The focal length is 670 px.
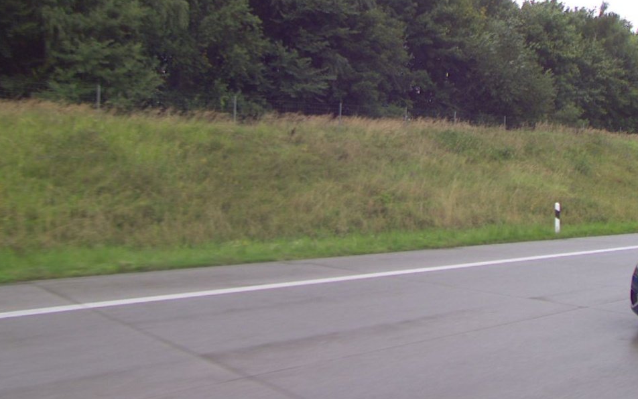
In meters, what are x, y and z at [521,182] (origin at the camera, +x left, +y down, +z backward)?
(-8.66, -0.68, -27.92)

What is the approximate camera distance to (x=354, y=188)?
2218cm

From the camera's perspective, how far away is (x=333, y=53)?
37503 mm

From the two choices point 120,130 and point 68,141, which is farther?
point 120,130

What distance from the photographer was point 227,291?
938 centimetres

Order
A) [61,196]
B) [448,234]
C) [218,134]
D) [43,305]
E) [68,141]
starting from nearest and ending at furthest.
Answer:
[43,305], [61,196], [448,234], [68,141], [218,134]

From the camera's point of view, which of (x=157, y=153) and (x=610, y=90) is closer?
(x=157, y=153)

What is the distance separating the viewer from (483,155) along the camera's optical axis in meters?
30.7

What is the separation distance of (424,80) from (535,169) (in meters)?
18.3

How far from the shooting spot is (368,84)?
124ft

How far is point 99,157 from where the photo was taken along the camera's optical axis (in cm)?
1852

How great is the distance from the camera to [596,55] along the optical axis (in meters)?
65.9

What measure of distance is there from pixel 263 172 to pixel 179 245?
5.46 meters

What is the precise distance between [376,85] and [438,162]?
65.7 feet

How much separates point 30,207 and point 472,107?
39.4m

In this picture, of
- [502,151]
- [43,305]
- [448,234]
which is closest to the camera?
[43,305]

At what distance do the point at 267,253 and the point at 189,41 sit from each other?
21771mm

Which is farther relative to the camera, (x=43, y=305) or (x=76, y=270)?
(x=76, y=270)

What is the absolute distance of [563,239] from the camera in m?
18.5

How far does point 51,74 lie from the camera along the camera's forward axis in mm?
26344

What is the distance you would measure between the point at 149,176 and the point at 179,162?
1.84 m

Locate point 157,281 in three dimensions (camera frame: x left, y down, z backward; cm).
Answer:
(247, 121, -1047)

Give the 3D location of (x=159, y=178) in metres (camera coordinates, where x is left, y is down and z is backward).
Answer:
(4.28, -0.55, -18.24)
